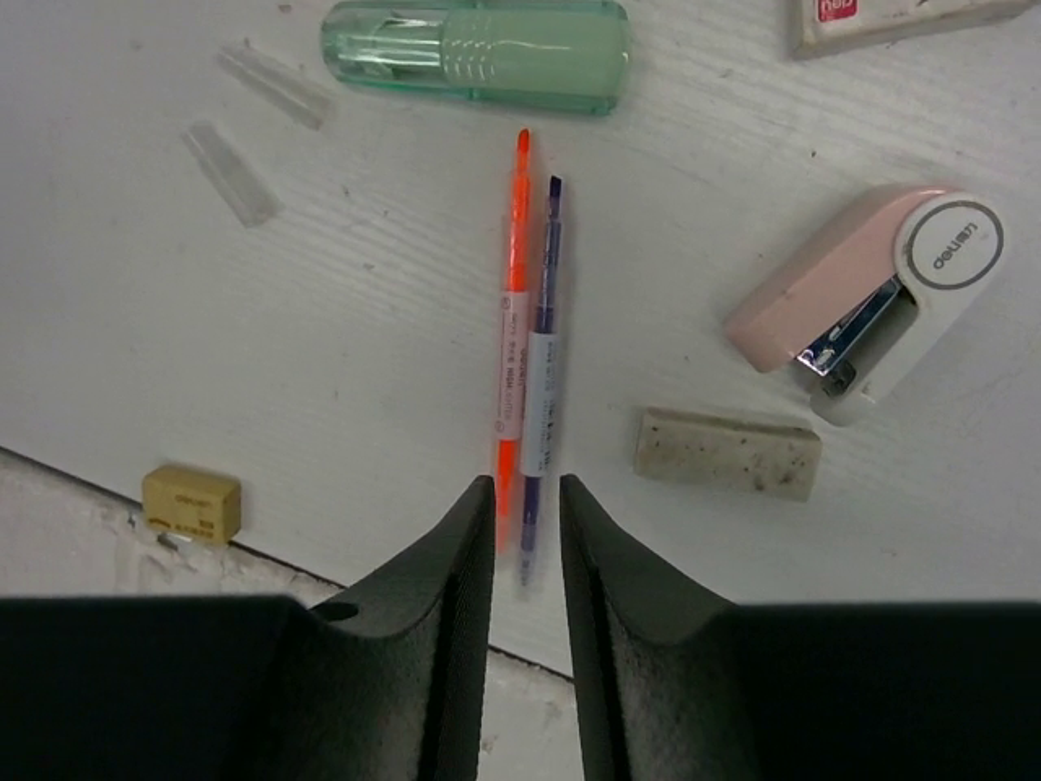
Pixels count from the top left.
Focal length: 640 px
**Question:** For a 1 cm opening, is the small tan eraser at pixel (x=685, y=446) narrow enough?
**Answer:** No

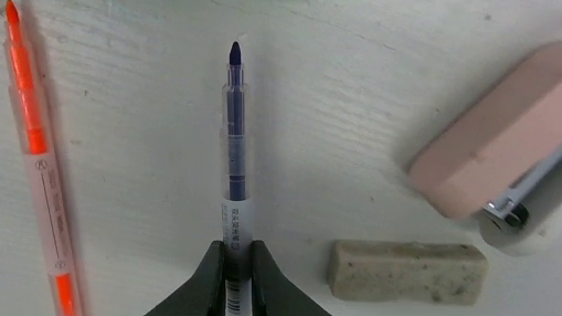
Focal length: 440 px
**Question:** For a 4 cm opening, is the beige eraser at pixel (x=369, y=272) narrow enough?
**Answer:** Yes

